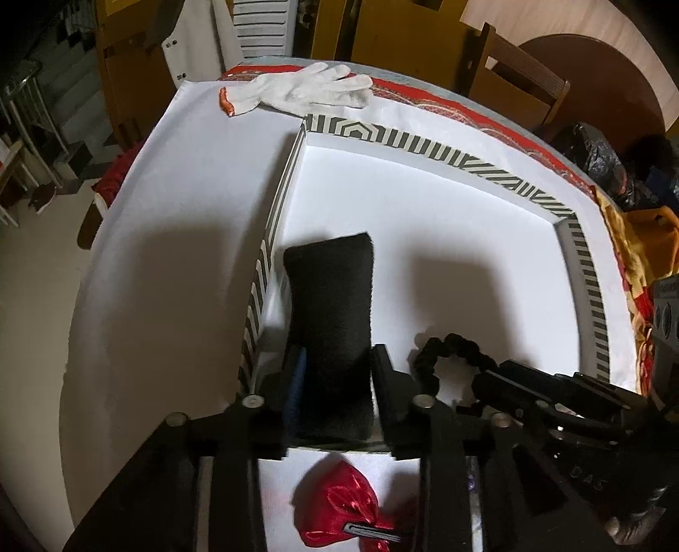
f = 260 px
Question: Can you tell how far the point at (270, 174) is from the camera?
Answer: around 7.6 in

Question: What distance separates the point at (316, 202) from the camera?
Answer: around 7.4 in

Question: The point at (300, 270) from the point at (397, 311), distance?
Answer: around 2.8 in

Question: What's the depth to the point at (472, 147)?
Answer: around 10.6 in

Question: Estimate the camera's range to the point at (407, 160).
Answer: around 8.4 in

